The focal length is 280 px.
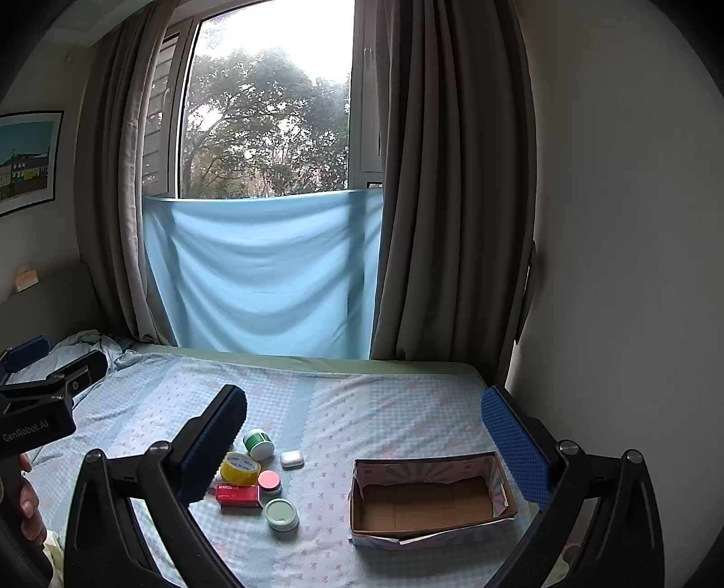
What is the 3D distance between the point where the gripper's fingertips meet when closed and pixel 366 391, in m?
0.842

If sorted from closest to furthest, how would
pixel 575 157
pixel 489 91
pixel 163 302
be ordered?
1. pixel 575 157
2. pixel 489 91
3. pixel 163 302

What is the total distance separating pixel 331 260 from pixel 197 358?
745 millimetres

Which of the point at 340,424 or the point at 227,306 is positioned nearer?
the point at 340,424

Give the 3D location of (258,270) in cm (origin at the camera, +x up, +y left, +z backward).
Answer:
(17.4, 48.5, -121.8)

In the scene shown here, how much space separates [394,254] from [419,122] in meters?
0.462

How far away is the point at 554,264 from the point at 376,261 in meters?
0.726

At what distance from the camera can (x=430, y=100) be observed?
0.680m

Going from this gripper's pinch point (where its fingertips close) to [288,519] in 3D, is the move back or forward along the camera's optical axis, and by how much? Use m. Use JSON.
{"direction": "forward", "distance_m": 0.329}

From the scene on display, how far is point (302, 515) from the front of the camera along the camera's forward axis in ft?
1.637

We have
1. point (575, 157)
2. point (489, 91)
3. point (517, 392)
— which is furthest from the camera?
point (517, 392)

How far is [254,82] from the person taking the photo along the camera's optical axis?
0.922m

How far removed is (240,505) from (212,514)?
79 mm

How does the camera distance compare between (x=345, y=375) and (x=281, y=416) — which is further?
(x=345, y=375)

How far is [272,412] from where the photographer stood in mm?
816

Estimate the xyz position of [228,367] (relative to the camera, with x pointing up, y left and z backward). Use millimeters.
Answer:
(-239, 545, -1016)

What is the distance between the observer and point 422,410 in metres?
0.838

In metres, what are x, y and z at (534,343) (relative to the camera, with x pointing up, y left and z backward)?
(-0.135, -0.648, -0.907)

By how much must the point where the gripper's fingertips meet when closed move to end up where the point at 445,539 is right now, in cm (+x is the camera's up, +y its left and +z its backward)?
(-42.0, -16.1, -26.0)

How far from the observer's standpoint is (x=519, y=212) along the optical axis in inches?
31.91

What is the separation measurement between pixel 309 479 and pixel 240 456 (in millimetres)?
182

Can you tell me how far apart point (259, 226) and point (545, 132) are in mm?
1226

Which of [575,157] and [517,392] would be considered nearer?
[575,157]

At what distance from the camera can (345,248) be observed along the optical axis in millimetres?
1177

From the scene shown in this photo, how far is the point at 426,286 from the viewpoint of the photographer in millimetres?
986

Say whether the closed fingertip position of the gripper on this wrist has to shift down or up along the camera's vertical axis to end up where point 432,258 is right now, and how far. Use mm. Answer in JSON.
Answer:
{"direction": "up", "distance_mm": 210}

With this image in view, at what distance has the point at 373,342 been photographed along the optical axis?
1125 mm
